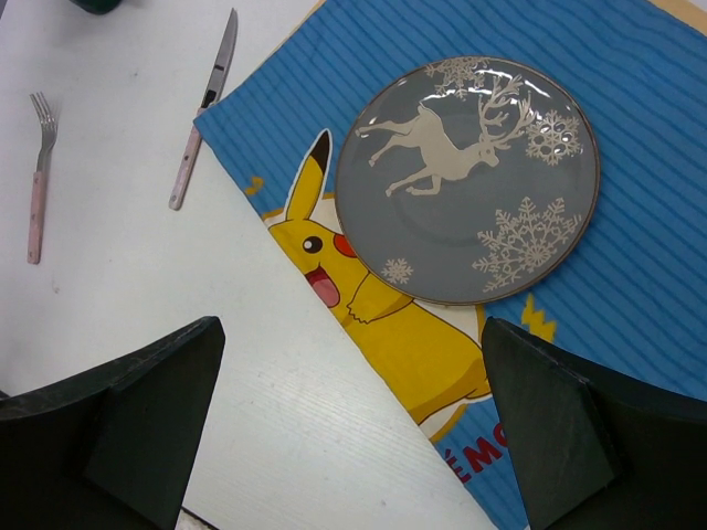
Is pulling the fork near [48, 122] to the left in the photo a way to move it away from the knife near [212, 94]?
Yes.
With the camera turning leftward, would whatever is at the centre of the current view leave the shot later or earlier than the knife near [212, 94]?
Earlier.
Which side edge of the frame is the plate near [467, 170] farthest from: left or right?
Left.
